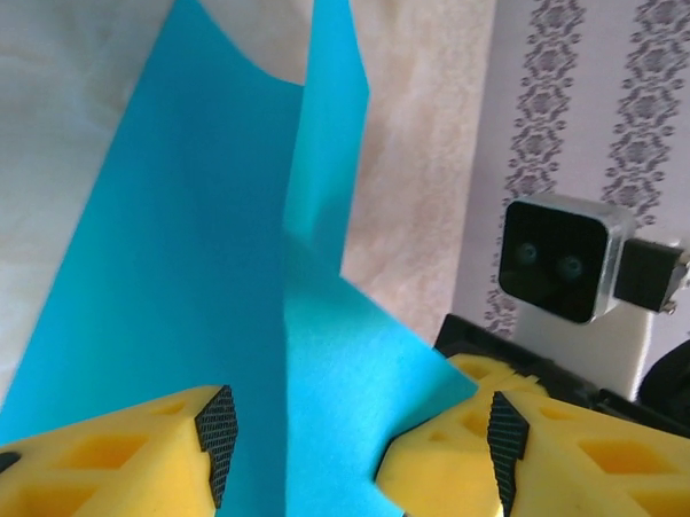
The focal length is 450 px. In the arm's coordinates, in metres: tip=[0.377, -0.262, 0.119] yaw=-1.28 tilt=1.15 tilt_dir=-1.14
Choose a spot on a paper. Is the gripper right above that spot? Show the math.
Paper: at (128, 290)
Going straight down, the gripper lands at: (50, 312)
Error right in the picture ≈ 0.026 m
Error up in the picture ≈ -0.004 m
Picture right, in the arm's axes = (cos(yaw), sin(yaw)) = (cos(-1.28), sin(-1.28)) = (0.287, -0.958)
Picture up, in the arm's axes = (-sin(yaw), cos(yaw)) = (0.958, 0.287)
Move = error right × picture right + error up × picture up = 0.026 × (0.287, -0.958) + (-0.004) × (0.958, 0.287) = (0.004, -0.026) m
Goal = tip + move = (0.377, -0.262) + (0.004, -0.026) = (0.381, -0.288) m
Length of the move = √(0.004² + (-0.026)²) = 0.026 m
Lined up (within 0.02 m)? 0.026 ≥ 0.02, so no
